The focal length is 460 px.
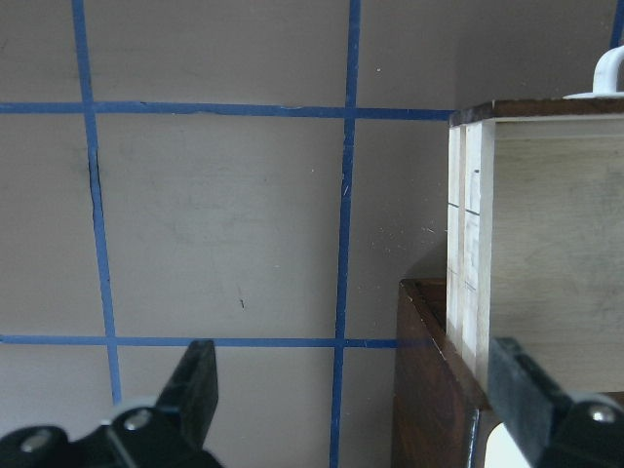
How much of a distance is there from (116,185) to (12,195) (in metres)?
0.101

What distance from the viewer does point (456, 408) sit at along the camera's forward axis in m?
0.296

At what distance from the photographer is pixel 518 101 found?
249 mm

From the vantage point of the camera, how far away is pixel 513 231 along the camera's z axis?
0.331 metres

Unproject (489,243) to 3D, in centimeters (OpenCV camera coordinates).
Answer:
(10.5, 0.6, 28.1)

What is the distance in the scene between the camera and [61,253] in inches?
17.72

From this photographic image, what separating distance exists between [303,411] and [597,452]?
0.457 meters

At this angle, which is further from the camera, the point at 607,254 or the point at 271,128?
the point at 271,128

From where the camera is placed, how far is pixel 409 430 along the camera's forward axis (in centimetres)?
42.9

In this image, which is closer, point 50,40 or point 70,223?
point 50,40

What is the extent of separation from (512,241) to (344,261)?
17.4 centimetres

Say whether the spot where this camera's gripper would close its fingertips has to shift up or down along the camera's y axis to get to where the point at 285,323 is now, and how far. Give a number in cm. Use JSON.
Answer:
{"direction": "down", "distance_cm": 5.6}

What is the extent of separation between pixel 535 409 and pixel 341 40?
1.209 ft

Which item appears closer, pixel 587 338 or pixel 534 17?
pixel 587 338

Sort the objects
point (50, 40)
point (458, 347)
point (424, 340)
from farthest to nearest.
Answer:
point (50, 40) > point (424, 340) > point (458, 347)

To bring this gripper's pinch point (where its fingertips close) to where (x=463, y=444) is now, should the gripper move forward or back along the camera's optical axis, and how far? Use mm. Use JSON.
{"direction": "forward", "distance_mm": 125}

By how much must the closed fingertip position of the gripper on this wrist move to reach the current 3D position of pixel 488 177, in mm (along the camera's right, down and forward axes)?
(91, -72, 116)

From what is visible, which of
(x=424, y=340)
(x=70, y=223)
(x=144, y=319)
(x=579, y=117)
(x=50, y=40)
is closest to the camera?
(x=579, y=117)

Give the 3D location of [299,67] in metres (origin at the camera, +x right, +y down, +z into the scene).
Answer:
(-0.018, -0.150, 0.412)

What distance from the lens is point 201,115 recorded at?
0.420 metres

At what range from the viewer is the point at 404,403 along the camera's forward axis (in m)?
0.452

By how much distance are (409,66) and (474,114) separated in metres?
0.160

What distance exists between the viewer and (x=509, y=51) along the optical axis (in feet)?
1.357

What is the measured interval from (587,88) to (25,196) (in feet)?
1.774

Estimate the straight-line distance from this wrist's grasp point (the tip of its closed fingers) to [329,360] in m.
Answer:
0.344

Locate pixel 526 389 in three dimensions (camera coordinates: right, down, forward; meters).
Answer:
(0.052, 0.040, 0.115)

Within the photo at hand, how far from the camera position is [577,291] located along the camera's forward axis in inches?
13.37
